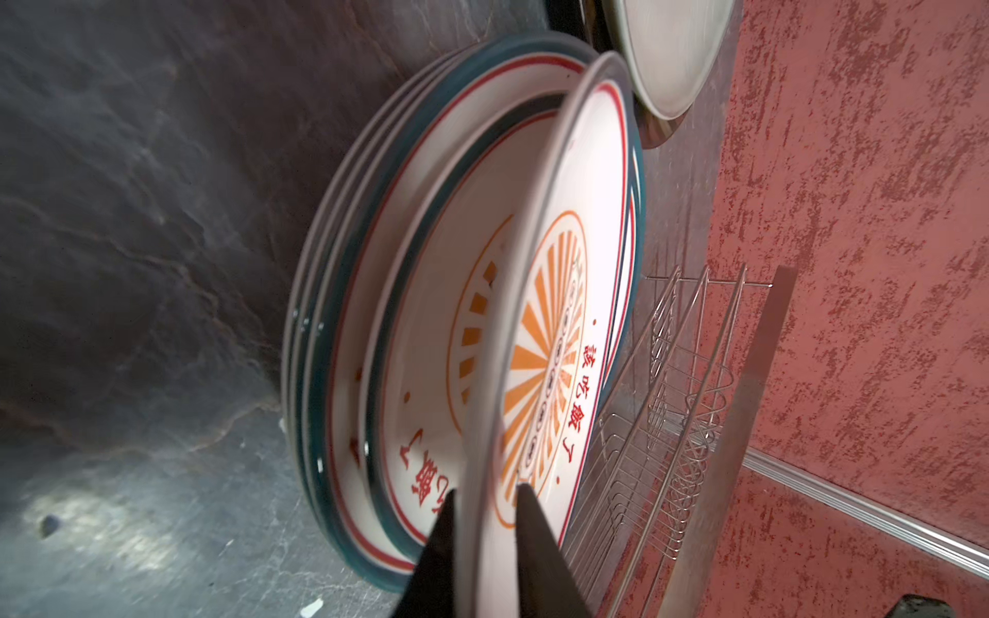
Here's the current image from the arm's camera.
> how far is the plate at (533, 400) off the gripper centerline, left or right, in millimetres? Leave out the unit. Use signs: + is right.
18
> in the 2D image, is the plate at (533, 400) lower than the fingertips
no
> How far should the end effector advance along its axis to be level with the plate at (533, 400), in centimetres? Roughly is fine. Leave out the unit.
5
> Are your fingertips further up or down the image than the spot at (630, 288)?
down
